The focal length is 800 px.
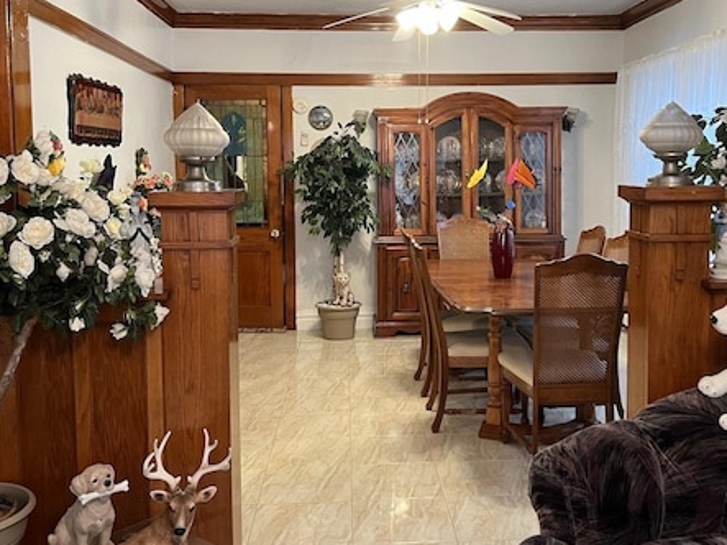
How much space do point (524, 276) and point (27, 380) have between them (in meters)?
2.91

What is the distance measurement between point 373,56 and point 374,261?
165cm

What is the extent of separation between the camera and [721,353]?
2.54 m

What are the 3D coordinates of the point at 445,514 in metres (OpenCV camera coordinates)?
(0.32, 0.95, 3.19)

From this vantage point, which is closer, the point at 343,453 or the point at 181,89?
the point at 343,453

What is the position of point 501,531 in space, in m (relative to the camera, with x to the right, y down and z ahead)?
(0.52, 0.97, 3.06)

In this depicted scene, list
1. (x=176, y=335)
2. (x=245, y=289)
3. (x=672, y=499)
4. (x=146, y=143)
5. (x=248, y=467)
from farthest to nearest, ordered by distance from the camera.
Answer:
(x=245, y=289) → (x=146, y=143) → (x=248, y=467) → (x=176, y=335) → (x=672, y=499)

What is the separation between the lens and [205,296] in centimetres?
242

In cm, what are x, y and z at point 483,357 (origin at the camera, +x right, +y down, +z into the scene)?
(60, 42, 402)

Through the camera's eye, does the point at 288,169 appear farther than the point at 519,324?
Yes

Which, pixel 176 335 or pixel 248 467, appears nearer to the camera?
pixel 176 335

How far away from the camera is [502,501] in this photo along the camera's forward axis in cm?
330

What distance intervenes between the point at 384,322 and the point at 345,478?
276cm

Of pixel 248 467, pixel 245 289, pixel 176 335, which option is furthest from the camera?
pixel 245 289

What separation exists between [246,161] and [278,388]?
2.23 meters

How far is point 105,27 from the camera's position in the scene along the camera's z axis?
450 centimetres

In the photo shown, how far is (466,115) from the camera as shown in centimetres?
618

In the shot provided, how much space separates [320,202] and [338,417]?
2168mm

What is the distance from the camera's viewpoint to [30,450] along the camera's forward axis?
2513mm

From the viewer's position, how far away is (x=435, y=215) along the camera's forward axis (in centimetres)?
628

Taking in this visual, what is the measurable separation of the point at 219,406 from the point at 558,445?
1.01 m

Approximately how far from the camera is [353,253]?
6537 mm

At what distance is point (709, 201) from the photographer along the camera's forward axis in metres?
2.43
